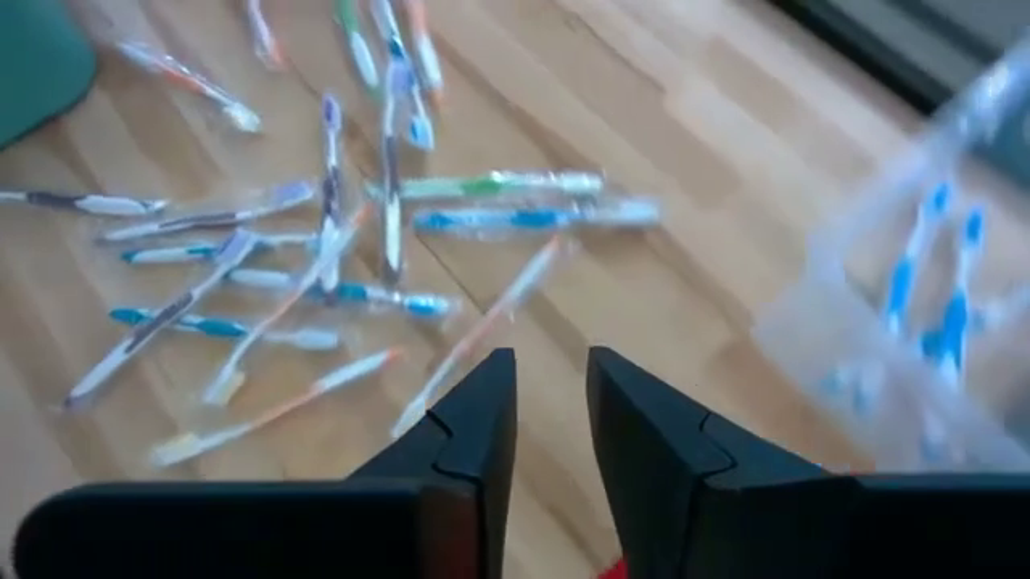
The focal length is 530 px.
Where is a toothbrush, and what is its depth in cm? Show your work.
Location: (190, 443)
Edges: (151, 461), (401, 355)
Size in the image = √((401 - 151)² + (461 - 355)²) = 272 px
True size ≈ 19.1 cm
Distance = focal length × true size / size in the image = 530 × 19.1 / 272 = 37.2 cm
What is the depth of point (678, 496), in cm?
6.4
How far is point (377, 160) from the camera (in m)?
0.43
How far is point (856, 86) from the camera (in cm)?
41.5
